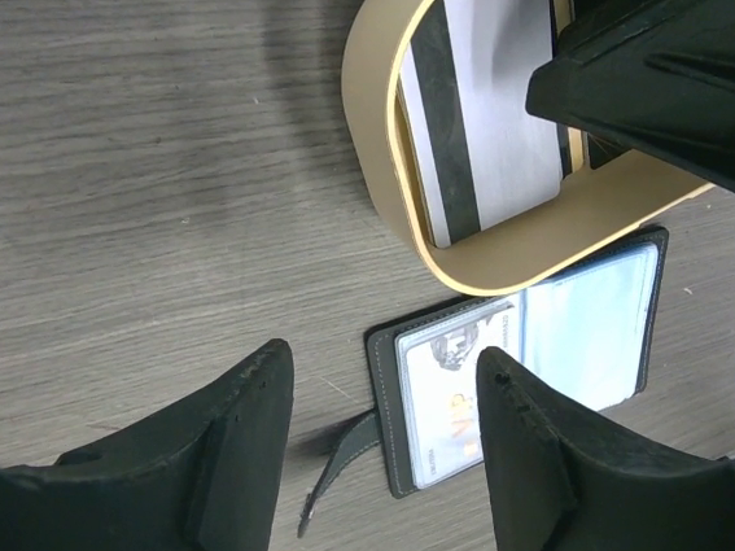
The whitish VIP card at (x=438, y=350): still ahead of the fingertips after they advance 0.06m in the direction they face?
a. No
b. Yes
a. No

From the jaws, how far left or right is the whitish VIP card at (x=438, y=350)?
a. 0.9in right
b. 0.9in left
a. 0.9in right

